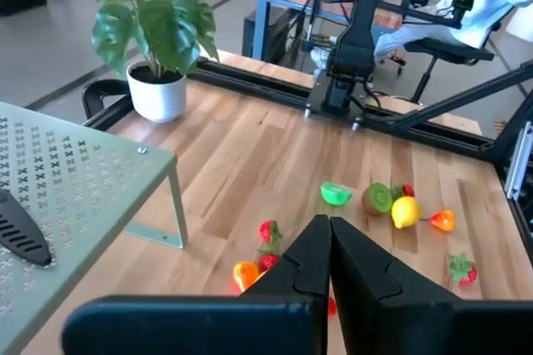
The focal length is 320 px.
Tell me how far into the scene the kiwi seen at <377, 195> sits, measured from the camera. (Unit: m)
around 0.492 metres

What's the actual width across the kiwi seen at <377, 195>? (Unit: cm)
around 4.6 centimetres

